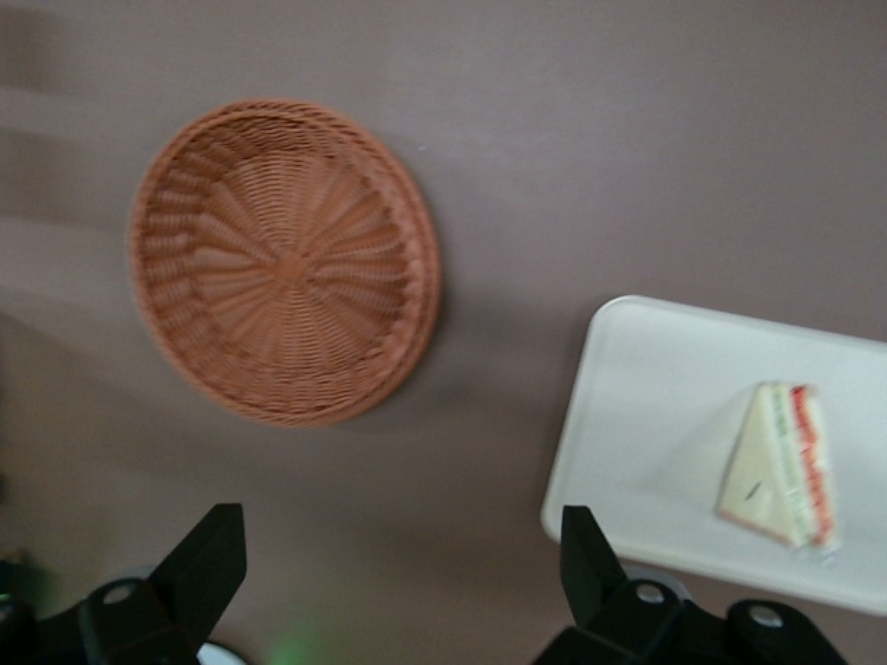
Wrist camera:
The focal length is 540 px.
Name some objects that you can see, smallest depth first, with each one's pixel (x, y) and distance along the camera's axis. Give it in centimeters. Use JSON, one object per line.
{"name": "white tray", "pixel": [661, 392], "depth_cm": 51.6}
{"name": "round wicker basket", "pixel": [284, 261], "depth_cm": 51.8}

